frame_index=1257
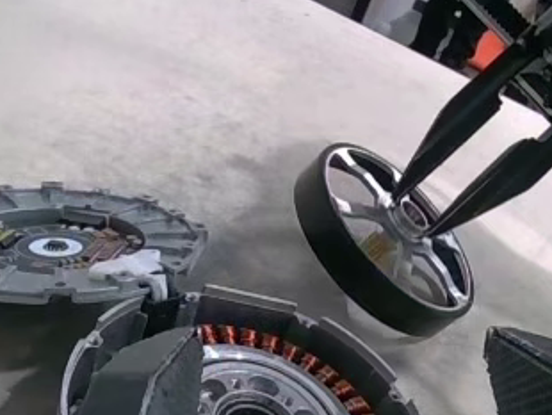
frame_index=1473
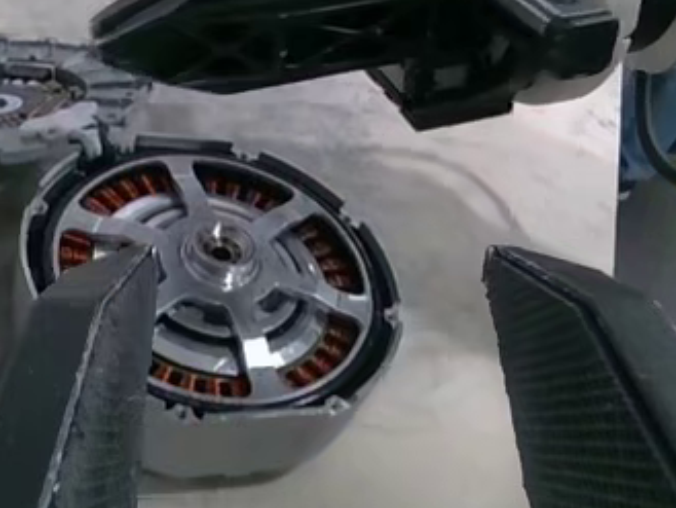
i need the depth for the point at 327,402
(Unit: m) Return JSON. {"answer_m": 0.161}
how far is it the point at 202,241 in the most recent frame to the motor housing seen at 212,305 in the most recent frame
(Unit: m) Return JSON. {"answer_m": 0.016}
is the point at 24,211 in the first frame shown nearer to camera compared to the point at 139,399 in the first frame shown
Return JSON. {"answer": false}
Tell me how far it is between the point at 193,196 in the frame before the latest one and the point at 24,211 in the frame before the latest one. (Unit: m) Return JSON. {"answer_m": 0.079}
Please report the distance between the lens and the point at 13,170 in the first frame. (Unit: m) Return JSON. {"answer_m": 0.257}
